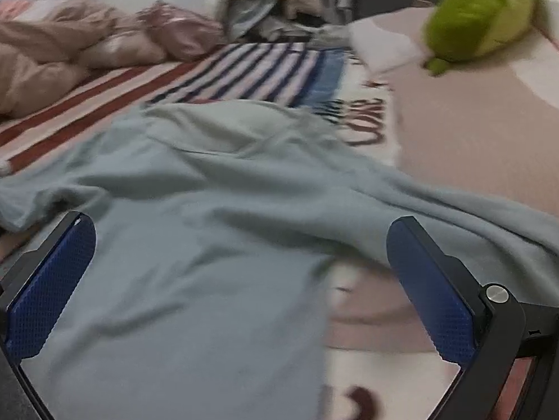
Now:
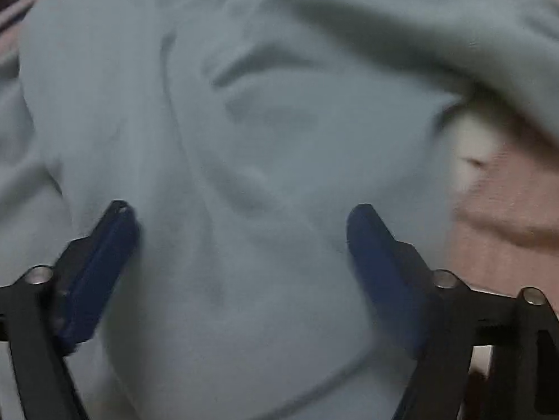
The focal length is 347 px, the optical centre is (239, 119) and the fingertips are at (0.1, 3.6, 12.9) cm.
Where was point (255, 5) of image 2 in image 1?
[201, 217]
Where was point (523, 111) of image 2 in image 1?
[373, 256]
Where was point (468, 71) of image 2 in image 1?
[336, 239]
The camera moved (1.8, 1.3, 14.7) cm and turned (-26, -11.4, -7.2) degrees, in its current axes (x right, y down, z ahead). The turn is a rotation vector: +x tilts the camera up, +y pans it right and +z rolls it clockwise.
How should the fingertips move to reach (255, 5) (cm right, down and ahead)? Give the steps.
In image 1: (201, 217)
Lens distortion: too large to triangulate
Depth by eye ≈ 22.9 cm
Right of the camera ≈ 1.1 cm
Down from the camera ≈ -7.8 cm
Offset = (right, down, depth) - fingertips = (1.1, -7.8, 22.9) - (0.1, 3.6, 12.9) = (1.0, -11.4, 10.0) cm
Is that point where the fingertips would close? no
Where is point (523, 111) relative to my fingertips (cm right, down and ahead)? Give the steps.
In image 1: (373, 256)
Lens distortion: too large to triangulate
Depth by eye ≈ 13.6 cm
Right of the camera ≈ 14.8 cm
Down from the camera ≈ -0.4 cm
Offset = (right, down, depth) - fingertips = (14.8, -0.4, 13.6) - (0.1, 3.6, 12.9) = (14.7, -4.0, 0.7) cm
Is that point where the fingertips would close? no
